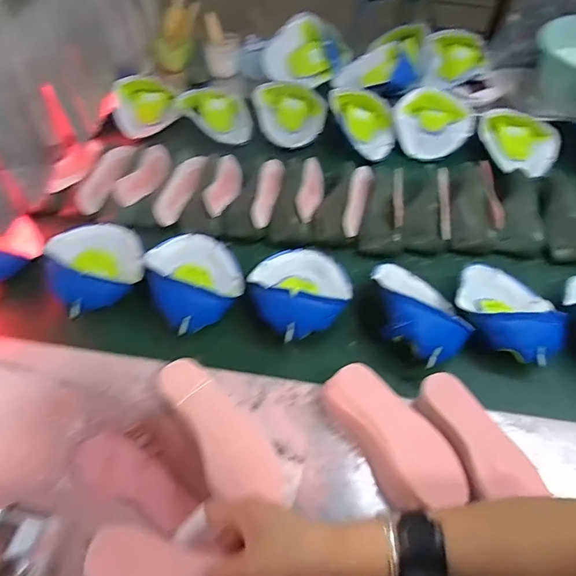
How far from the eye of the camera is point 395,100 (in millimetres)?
1103

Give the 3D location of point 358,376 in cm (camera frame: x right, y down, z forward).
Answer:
(9.5, 12.1, 60.0)

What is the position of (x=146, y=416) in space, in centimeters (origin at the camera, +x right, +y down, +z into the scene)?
(-19.9, 18.1, 62.0)

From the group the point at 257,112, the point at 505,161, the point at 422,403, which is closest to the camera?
the point at 422,403

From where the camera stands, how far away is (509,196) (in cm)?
91.0

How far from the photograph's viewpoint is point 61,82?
87.8 centimetres

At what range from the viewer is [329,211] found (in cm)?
87.6

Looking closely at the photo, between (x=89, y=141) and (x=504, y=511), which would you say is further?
(x=89, y=141)

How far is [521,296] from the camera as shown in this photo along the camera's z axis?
772 millimetres

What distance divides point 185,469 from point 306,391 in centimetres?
19.5

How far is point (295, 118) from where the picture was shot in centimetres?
109.6

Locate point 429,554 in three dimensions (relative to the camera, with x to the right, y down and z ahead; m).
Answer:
(0.113, 0.212, 0.351)

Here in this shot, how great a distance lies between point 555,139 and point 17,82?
110.1 centimetres

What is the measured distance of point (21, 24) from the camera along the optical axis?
748mm

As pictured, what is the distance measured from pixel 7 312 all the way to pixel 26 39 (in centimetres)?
48.2

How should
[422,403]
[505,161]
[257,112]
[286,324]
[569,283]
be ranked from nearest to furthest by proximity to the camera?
[422,403] → [286,324] → [569,283] → [505,161] → [257,112]

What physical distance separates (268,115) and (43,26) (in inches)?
19.17

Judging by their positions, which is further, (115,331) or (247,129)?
(247,129)

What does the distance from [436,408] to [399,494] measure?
0.388ft

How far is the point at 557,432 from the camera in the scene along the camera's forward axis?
0.61 m

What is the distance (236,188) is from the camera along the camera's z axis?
961 mm

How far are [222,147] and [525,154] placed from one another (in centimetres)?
71.1

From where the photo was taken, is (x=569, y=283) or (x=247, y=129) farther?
(x=247, y=129)
